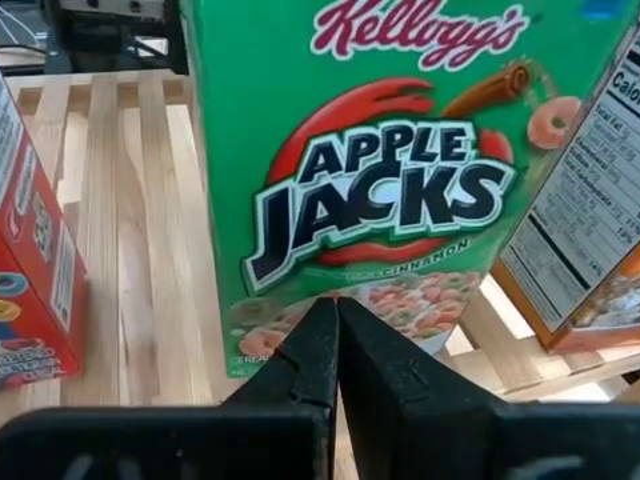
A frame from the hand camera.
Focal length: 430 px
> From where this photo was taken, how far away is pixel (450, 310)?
Approximately 12.6 centimeters.
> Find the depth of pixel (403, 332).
Approximately 12.9 centimeters.
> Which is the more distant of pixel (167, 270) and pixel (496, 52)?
Pixel (167, 270).
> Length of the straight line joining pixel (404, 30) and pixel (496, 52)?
Approximately 1.8 centimeters.
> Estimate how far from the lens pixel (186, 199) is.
Approximately 19.3 centimeters.
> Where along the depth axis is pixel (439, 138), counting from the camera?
Approximately 8.4 centimeters.
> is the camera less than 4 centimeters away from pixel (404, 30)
No.
